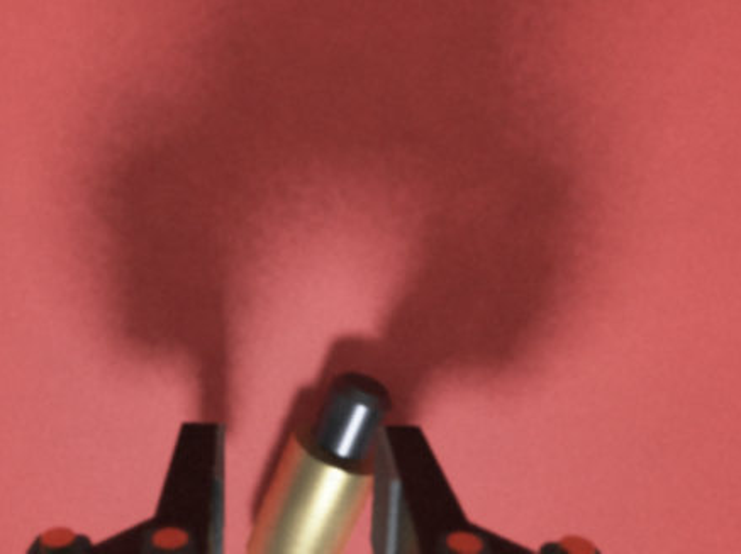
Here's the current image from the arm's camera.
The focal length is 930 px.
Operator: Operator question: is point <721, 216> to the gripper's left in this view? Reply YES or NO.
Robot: NO
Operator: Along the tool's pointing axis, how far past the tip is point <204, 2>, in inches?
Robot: That'd be 0.8 in.
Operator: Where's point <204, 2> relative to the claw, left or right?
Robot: I'm going with left.
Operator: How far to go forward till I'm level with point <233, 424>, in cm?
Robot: Point <233, 424> is 2.0 cm ahead.
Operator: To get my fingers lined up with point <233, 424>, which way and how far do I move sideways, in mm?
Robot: That's 12 mm to the left.
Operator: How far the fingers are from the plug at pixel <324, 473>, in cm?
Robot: Estimated at 0.5 cm.
